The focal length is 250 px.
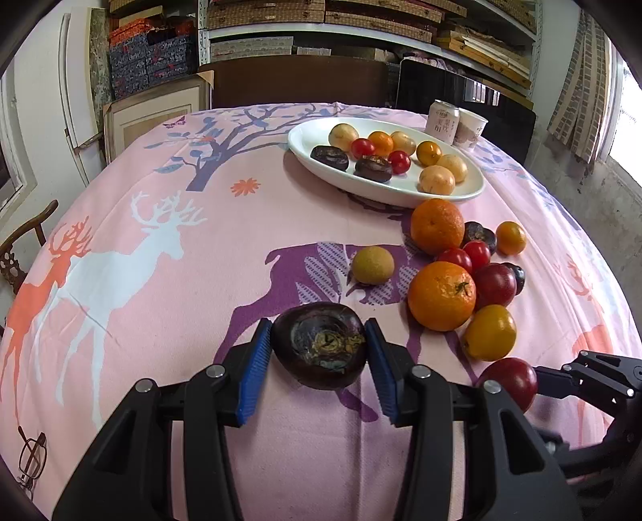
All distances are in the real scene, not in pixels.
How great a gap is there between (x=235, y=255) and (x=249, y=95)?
1084 mm

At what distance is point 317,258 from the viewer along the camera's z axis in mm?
185

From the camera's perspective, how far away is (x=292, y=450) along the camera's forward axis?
0.318 feet

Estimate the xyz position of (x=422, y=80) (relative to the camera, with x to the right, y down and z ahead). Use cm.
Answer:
(48.4, -84.8, 82.4)

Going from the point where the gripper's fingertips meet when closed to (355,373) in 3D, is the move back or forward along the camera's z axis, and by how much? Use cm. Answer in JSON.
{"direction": "back", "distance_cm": 2.9}

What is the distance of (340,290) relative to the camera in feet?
0.549

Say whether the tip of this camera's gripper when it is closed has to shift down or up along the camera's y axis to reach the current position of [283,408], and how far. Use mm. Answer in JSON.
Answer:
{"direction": "down", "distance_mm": 41}

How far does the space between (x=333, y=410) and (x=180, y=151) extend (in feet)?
1.297

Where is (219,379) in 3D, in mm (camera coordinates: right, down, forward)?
(-33, 39, 72)

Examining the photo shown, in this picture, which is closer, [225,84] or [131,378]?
[131,378]

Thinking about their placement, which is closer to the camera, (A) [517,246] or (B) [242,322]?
(B) [242,322]

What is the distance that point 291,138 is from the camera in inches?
10.19

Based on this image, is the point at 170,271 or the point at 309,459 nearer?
the point at 309,459

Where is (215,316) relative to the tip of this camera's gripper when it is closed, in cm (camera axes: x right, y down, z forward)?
(-6.5, -0.1, 1.6)

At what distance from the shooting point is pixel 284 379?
124mm

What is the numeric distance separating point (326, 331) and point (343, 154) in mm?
208

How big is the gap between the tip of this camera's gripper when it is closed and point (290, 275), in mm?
53

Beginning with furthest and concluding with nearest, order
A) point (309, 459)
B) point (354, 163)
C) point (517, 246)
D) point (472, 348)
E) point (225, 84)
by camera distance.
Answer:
point (225, 84) > point (354, 163) > point (517, 246) > point (472, 348) > point (309, 459)

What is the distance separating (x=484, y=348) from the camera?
0.390 feet

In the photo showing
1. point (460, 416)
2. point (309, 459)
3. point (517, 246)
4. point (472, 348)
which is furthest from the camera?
point (517, 246)

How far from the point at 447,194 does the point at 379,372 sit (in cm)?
22.0

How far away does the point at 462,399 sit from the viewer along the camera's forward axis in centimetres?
6.4

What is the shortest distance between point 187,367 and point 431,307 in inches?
5.70

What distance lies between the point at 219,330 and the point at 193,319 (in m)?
0.020

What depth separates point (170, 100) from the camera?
810 millimetres

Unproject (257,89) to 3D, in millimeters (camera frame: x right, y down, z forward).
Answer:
(-272, -797, 895)

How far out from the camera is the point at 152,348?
0.122 metres
